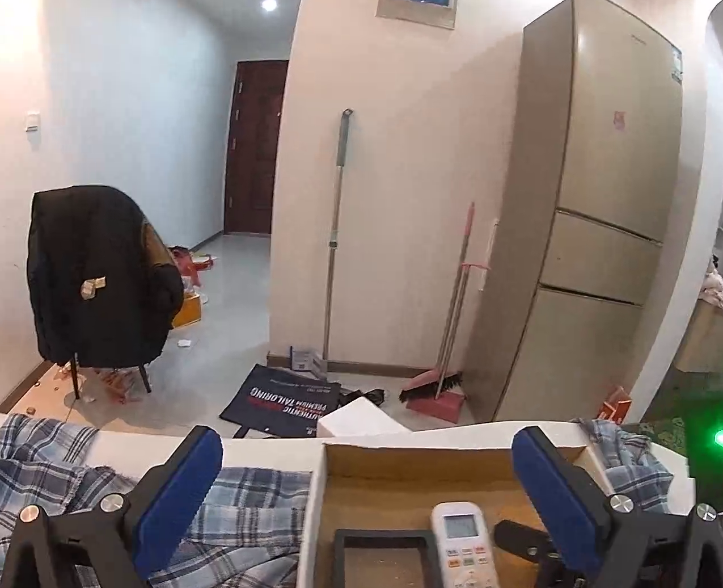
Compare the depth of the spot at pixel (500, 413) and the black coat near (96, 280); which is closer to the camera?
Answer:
black coat near (96, 280)
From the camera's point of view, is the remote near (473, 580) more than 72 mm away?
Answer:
Yes.
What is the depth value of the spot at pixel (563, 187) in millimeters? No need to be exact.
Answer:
891
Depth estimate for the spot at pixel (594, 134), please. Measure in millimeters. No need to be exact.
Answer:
816
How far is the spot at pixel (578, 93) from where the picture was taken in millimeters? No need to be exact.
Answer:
776
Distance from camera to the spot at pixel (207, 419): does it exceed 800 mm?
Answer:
Yes.
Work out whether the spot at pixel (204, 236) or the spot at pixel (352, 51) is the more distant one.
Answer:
spot at pixel (204, 236)
